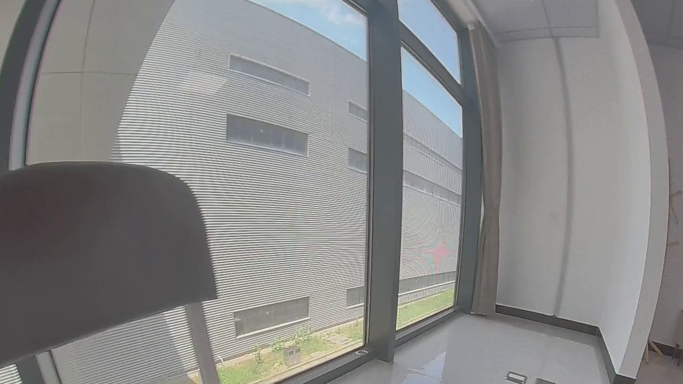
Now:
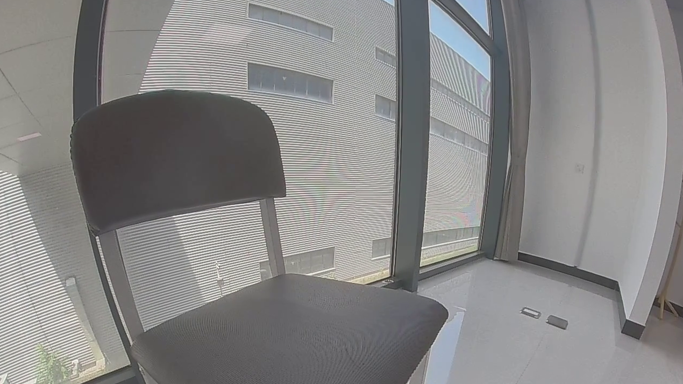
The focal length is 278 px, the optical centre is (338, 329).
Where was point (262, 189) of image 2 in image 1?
[188, 292]
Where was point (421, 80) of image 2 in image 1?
[395, 132]
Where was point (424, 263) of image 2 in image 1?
[400, 326]
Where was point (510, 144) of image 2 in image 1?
[483, 195]
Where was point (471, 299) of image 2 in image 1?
[448, 365]
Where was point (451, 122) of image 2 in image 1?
[422, 174]
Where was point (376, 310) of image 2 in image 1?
out of view
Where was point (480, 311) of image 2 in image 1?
[462, 381]
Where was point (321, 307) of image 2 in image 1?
out of view
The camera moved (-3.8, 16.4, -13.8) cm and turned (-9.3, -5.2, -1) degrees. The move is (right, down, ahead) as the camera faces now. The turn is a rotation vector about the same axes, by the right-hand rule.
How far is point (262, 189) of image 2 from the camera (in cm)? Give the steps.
In image 1: (188, 292)
Lens distortion: too large to triangulate
Depth by eye ≈ 50.9 cm
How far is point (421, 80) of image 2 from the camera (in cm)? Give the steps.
In image 1: (395, 132)
Lens distortion: too large to triangulate
Depth by eye ≈ 113.9 cm
